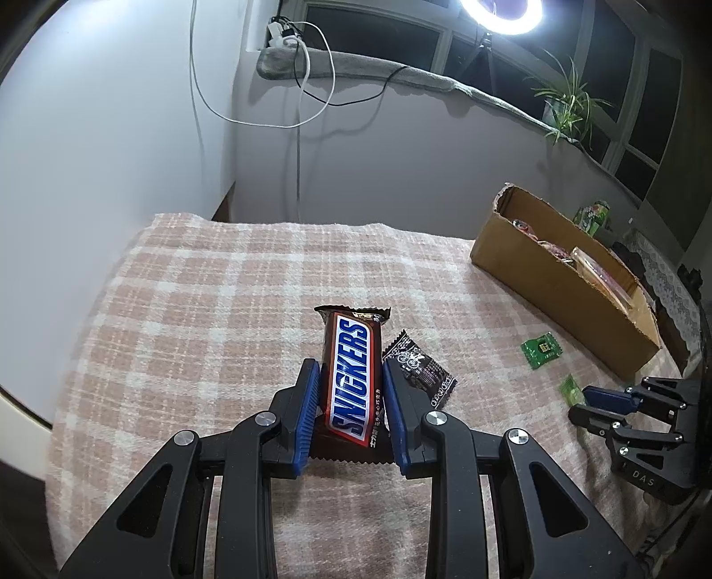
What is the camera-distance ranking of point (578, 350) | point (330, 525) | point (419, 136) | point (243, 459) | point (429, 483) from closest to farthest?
point (243, 459) < point (330, 525) < point (429, 483) < point (578, 350) < point (419, 136)

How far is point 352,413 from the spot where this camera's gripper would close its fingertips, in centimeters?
3.7

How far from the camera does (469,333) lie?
194 millimetres

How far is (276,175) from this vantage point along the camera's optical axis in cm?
58.8

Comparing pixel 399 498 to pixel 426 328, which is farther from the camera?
pixel 426 328

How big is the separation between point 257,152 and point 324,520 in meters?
0.650

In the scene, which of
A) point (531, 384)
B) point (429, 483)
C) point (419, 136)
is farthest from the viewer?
point (419, 136)

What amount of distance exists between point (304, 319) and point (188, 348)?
79 mm

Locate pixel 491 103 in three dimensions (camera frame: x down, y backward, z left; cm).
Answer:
(-46.1, -47.1, -33.6)

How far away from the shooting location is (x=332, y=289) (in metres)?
0.200

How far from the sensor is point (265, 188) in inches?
23.90

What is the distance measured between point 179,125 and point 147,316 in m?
0.263

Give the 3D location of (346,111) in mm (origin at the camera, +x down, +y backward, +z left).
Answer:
(-397, -494, 9)

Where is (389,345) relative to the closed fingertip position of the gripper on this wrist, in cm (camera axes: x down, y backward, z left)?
(-0.3, -4.4, -2.5)

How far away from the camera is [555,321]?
0.732 feet

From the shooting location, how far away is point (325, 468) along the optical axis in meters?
0.115

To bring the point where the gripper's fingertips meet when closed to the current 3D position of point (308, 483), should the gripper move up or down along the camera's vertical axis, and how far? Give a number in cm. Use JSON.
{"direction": "down", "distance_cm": 5.5}

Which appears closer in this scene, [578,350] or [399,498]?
[399,498]

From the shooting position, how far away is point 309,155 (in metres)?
0.562

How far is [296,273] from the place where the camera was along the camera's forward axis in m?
0.204

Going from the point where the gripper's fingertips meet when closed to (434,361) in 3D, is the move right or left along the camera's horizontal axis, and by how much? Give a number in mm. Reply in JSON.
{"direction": "right", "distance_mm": 53}

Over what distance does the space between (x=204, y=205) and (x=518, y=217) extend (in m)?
0.501

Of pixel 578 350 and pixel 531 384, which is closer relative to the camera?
pixel 531 384

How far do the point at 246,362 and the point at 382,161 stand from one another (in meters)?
0.579

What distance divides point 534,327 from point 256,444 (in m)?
0.247

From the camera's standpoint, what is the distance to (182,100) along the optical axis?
0.230 metres

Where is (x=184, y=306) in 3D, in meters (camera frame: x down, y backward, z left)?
(0.007, -0.163, 0.115)
